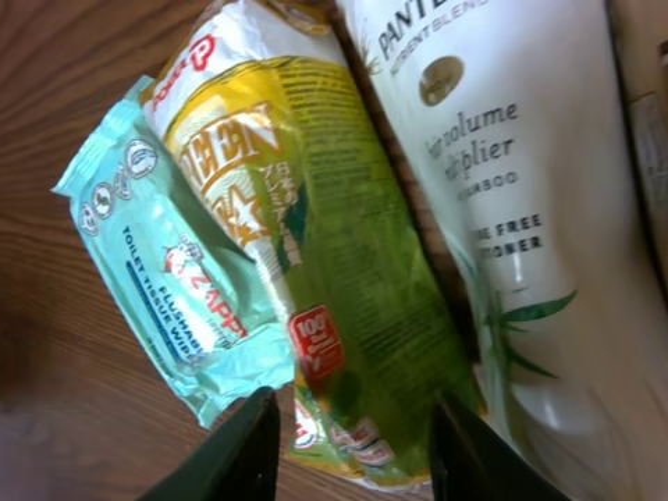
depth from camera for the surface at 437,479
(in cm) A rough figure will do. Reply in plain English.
Measured from the camera, the surface at 437,479 is 8 centimeters away.

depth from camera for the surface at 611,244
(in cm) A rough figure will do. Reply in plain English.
Measured from the camera, the surface at 611,244 is 9 centimeters away.

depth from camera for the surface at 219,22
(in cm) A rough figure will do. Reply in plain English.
Measured from the camera, the surface at 219,22 is 11 centimeters away.

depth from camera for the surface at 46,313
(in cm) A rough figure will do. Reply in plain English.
Measured from the camera, the surface at 46,313 is 29 centimeters away.

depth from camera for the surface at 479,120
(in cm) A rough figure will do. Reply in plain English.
Measured from the camera, the surface at 479,120 is 9 centimeters away.

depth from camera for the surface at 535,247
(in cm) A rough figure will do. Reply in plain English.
Measured from the camera, the surface at 535,247 is 9 centimeters away.

